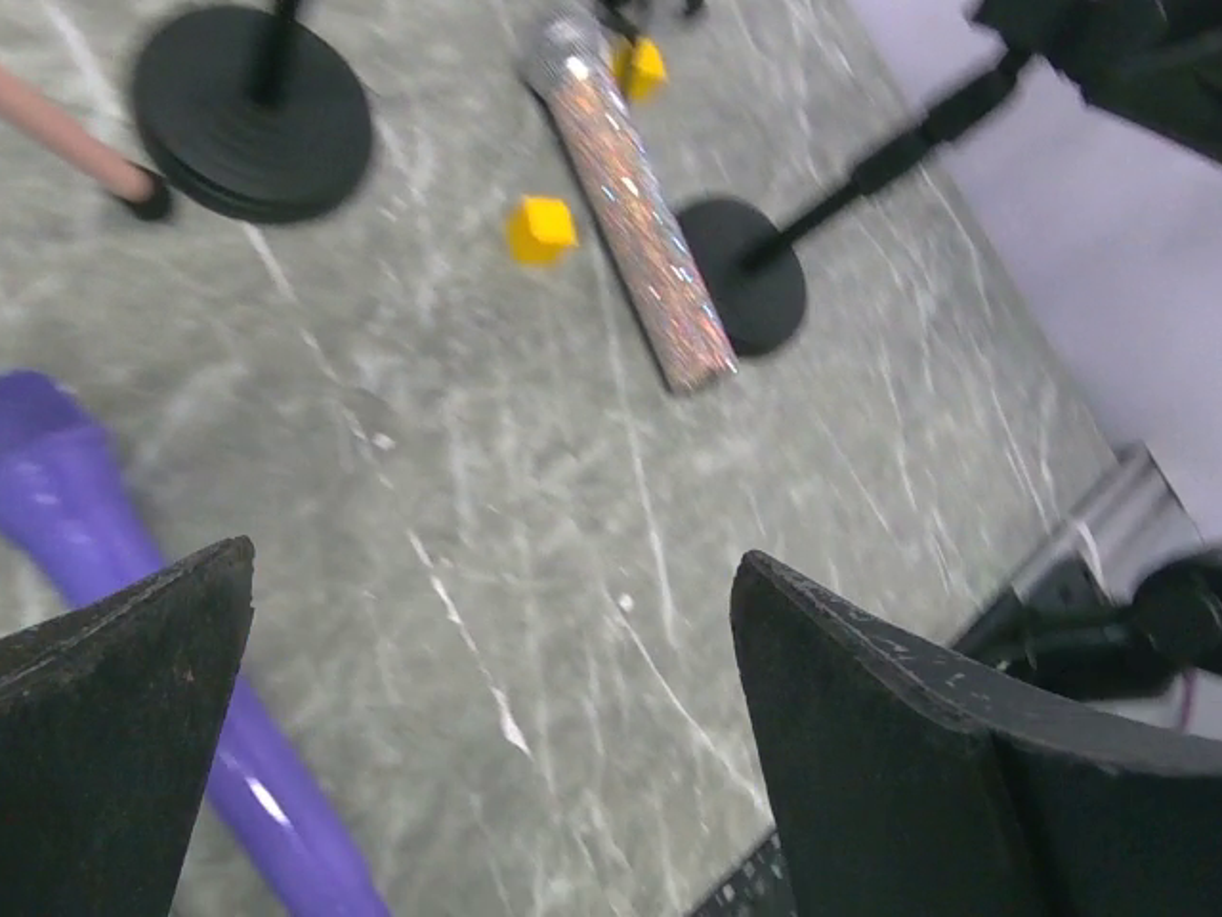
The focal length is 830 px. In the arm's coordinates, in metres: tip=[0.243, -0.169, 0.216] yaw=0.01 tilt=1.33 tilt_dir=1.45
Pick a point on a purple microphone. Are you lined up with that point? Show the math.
Purple microphone: pixel (21, 438)
Going straight down, the gripper lands at: (260, 694)
Error right in the picture ≈ -0.095 m
Error up in the picture ≈ 0.067 m
Picture right, in the arm's axes = (cos(yaw), sin(yaw)) = (cos(0.01), sin(0.01)) = (1.000, 0.010)
Picture up, in the arm's axes = (-sin(yaw), cos(yaw)) = (-0.010, 1.000)
Move = error right · picture right + error up · picture up = -0.095 · (1.000, 0.010) + 0.067 · (-0.010, 1.000) = (-0.096, 0.066) m
Goal = tip + move = (0.243, -0.169) + (-0.096, 0.066) = (0.147, -0.103) m
Length of the move = √((-0.096)² + 0.066²) = 0.116 m
Lined up (within 0.02 m)? 0.116 ≥ 0.02, so no
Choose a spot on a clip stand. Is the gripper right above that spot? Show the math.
Clip stand: pixel (247, 90)
Going straight down, the gripper lands at: (260, 694)
Error right in the picture ≈ -0.047 m
Error up in the picture ≈ 0.261 m
Picture right, in the arm's axes = (cos(yaw), sin(yaw)) = (cos(0.01), sin(0.01)) = (1.000, 0.010)
Picture up, in the arm's axes = (-sin(yaw), cos(yaw)) = (-0.010, 1.000)
Move = error right · picture right + error up · picture up = -0.047 · (1.000, 0.010) + 0.261 · (-0.010, 1.000) = (-0.050, 0.261) m
Goal = tip + move = (0.243, -0.169) + (-0.050, 0.261) = (0.193, 0.092) m
Length of the move = √((-0.050)² + 0.261²) = 0.266 m
Lined up (within 0.02 m)? 0.266 ≥ 0.02, so no
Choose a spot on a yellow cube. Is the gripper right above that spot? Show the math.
Yellow cube: pixel (539, 224)
Going straight down, the gripper lands at: (260, 694)
Error right in the picture ≈ 0.102 m
Error up in the picture ≈ 0.238 m
Picture right, in the arm's axes = (cos(yaw), sin(yaw)) = (cos(0.01), sin(0.01)) = (1.000, 0.010)
Picture up, in the arm's axes = (-sin(yaw), cos(yaw)) = (-0.010, 1.000)
Move = error right · picture right + error up · picture up = 0.102 · (1.000, 0.010) + 0.238 · (-0.010, 1.000) = (0.100, 0.239) m
Goal = tip + move = (0.243, -0.169) + (0.100, 0.239) = (0.343, 0.070) m
Length of the move = √(0.100² + 0.239²) = 0.259 m
Lined up (within 0.02 m)? 0.259 ≥ 0.02, so no
